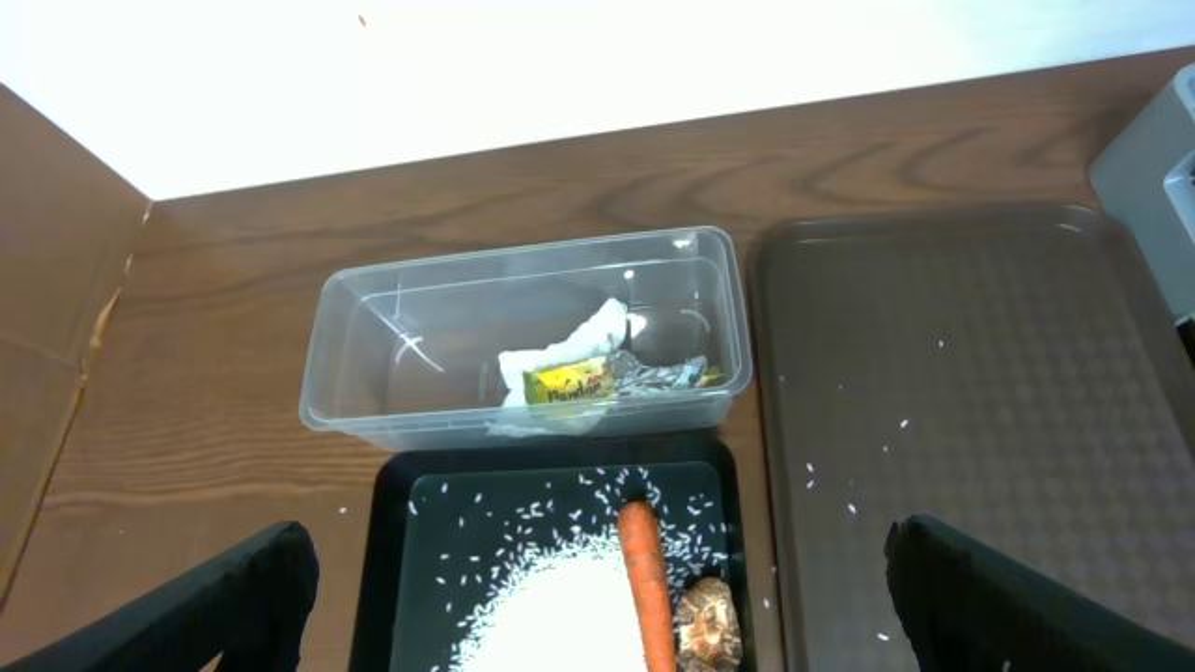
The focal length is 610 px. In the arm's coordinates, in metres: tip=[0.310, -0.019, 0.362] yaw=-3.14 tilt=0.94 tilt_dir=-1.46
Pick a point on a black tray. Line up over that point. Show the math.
Black tray: at (686, 458)
Going straight down, the gripper lands at: (668, 627)
Error right in the image ≈ 0.017 m
Error up in the image ≈ 0.118 m
Image right, in the arm's axes = (cos(yaw), sin(yaw)) = (cos(-3.14), sin(-3.14)) = (-1.000, -0.002)
Image up, in the arm's axes = (-sin(yaw), cos(yaw)) = (0.002, -1.000)
Move = error right * image right + error up * image up = 0.017 * (-1.000, -0.002) + 0.118 * (0.002, -1.000) = (-0.017, -0.118) m
Target = tip + move = (0.310, -0.019) + (-0.017, -0.118) = (0.293, -0.137) m
Length of the move = sqrt((-0.017)^2 + (-0.118)^2) = 0.119 m
Lined up before moving (within 0.02 m)? 0.119 >= 0.02, so no
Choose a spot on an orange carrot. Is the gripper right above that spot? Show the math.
Orange carrot: at (637, 519)
Going straight down, the gripper lands at: (668, 627)
Error right in the image ≈ -0.019 m
Error up in the image ≈ 0.068 m
Image right, in the arm's axes = (cos(yaw), sin(yaw)) = (cos(-3.14), sin(-3.14)) = (-1.000, -0.002)
Image up, in the arm's axes = (-sin(yaw), cos(yaw)) = (0.002, -1.000)
Move = error right * image right + error up * image up = -0.019 * (-1.000, -0.002) + 0.068 * (0.002, -1.000) = (0.019, -0.068) m
Target = tip + move = (0.310, -0.019) + (0.019, -0.068) = (0.329, -0.087) m
Length of the move = sqrt(0.019^2 + (-0.068)^2) = 0.071 m
Lined up (within 0.02 m)? 0.071 >= 0.02, so no
